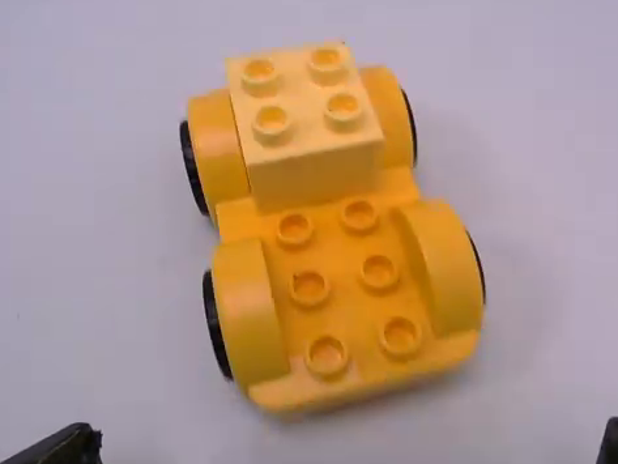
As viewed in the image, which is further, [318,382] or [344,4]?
[344,4]

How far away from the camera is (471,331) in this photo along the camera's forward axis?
4.31 inches

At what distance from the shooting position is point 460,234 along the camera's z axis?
10.9 centimetres

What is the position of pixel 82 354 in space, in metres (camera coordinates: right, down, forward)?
(-0.058, 0.032, 0.133)

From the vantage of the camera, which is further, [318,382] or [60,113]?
[60,113]

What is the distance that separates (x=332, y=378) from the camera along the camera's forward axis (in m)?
0.105

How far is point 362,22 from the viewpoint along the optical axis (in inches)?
7.79

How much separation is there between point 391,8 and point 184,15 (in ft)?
0.261

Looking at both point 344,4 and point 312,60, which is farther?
point 344,4

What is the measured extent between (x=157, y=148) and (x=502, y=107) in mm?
115

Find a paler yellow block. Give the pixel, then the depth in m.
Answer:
(306, 113), 0.121 m

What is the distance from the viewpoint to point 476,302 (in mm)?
108

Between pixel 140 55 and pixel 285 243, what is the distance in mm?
114

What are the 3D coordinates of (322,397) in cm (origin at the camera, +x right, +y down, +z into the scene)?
(0.3, 3.5, 10.5)

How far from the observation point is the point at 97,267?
14.7cm

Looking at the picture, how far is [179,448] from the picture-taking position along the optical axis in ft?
0.391

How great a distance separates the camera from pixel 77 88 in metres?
0.185

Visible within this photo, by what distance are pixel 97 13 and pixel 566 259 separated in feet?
0.625
